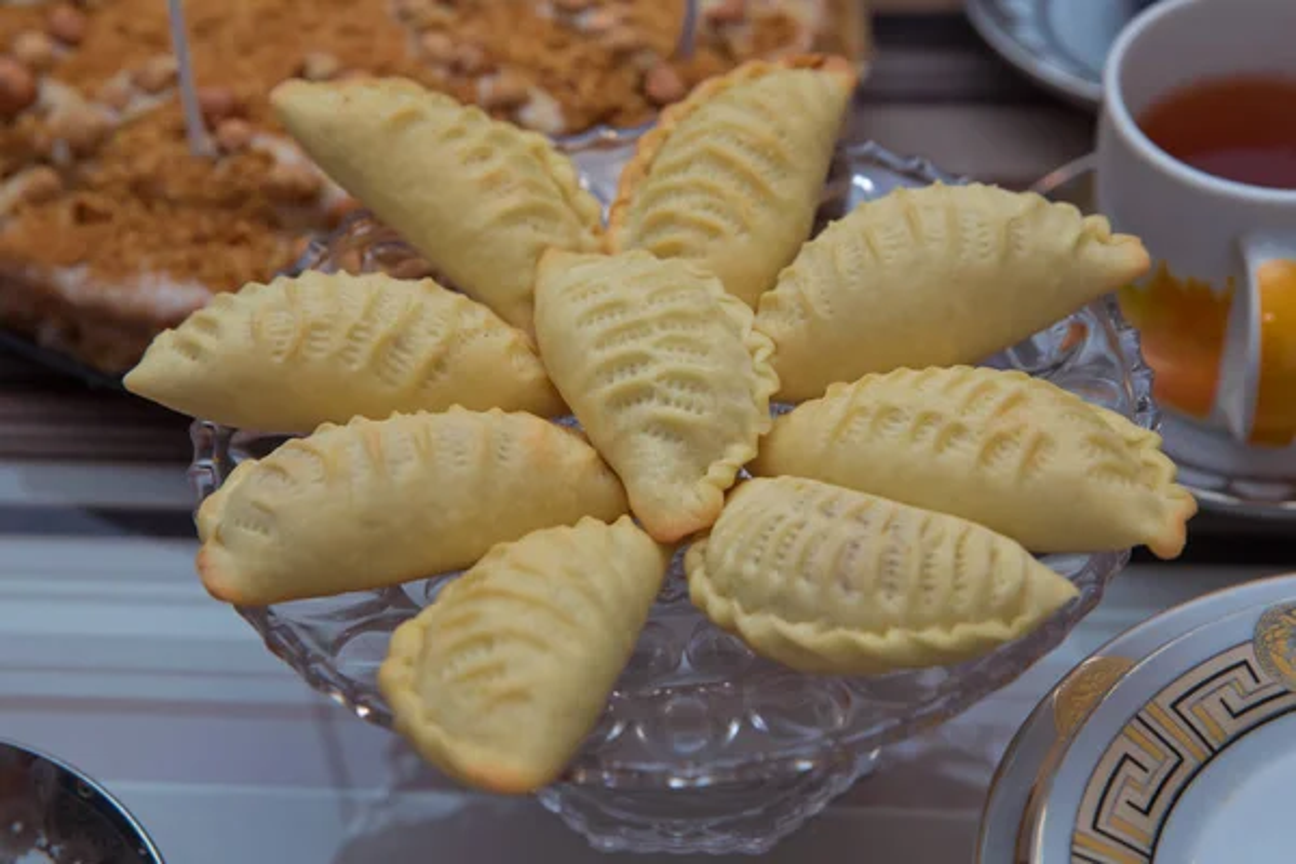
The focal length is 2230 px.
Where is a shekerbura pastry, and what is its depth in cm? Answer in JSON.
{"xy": [992, 459], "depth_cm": 48.0}
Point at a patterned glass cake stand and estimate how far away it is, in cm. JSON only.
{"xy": [690, 672], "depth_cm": 49.2}
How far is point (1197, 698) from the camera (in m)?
0.515
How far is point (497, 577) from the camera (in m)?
0.468
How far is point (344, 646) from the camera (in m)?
0.499
